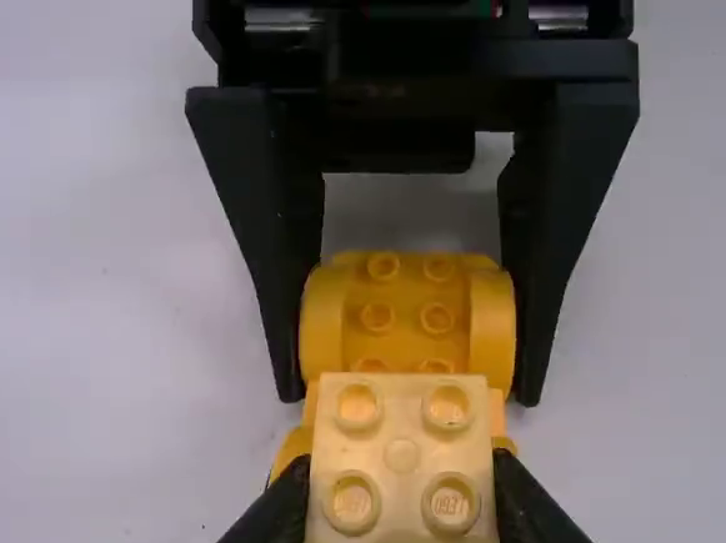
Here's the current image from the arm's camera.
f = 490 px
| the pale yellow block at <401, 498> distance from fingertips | 0.014 m |
